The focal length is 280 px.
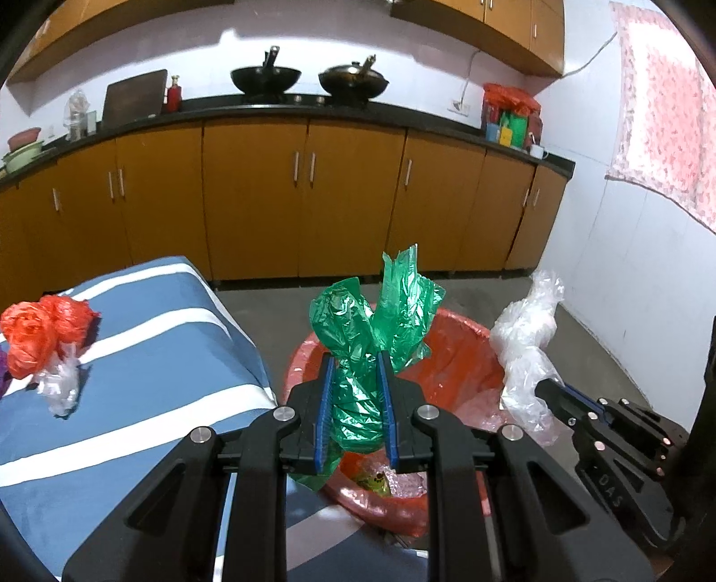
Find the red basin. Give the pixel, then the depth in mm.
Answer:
[466,345], 349 mm

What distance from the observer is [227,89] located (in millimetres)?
1019

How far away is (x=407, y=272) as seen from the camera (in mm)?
130

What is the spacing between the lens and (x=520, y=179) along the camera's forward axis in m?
1.141

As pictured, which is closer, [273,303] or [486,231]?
[273,303]

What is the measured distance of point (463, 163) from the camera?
1.035 meters

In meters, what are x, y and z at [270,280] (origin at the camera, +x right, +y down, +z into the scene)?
(-0.399, -0.048, 1.218)

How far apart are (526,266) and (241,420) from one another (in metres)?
1.773

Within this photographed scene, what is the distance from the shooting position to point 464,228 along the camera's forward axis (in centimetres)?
123.4

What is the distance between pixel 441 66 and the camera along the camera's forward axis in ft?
3.927

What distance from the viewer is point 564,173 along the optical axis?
1165 millimetres

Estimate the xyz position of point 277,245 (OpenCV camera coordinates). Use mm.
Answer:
(-319, -182, 1055)

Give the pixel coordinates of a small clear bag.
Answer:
(58, 385)

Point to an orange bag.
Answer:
(36,327)

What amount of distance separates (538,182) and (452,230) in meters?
0.606

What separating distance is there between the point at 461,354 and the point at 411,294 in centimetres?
27.1

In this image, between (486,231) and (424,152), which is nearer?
(424,152)

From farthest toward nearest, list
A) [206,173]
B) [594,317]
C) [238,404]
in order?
1. [594,317]
2. [206,173]
3. [238,404]

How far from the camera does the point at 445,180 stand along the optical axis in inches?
41.97

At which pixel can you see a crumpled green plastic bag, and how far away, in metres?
(372, 331), 0.124 metres

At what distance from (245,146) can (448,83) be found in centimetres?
130.3
